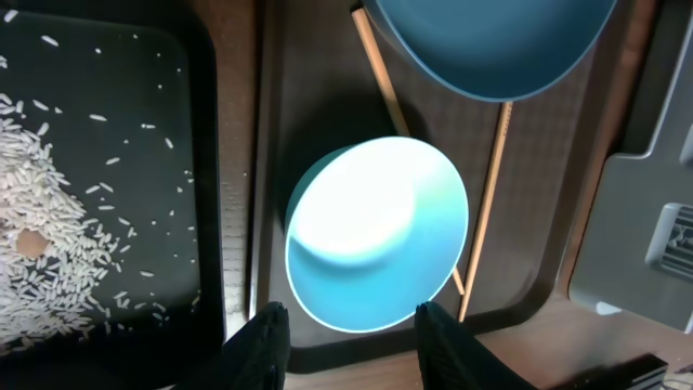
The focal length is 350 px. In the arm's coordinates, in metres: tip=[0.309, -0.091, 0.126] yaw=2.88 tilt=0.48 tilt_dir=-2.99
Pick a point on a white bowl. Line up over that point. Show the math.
White bowl: at (377, 234)
Spot straight below the gripper: (253, 199)
Error right in the picture ~ 0.087 m
Error up in the picture ~ -0.038 m
Picture right, in the arm's axes = (cos(yaw), sin(yaw)) = (cos(2.88), sin(2.88)) = (-0.966, 0.259)
Picture up, in the arm's axes = (-sin(yaw), cos(yaw)) = (-0.259, -0.966)
Move = error right * picture right + error up * picture up = 0.087 * (-0.966, 0.259) + (-0.038) * (-0.259, -0.966) = (-0.074, 0.059) m
Target = tip + move = (0.309, -0.091) + (-0.074, 0.059) = (0.235, -0.032) m
Distance to move = sqrt((-0.074)**2 + 0.059**2) = 0.095 m
Lined up before moving (within 0.02 m)? 0.095 >= 0.02, so no
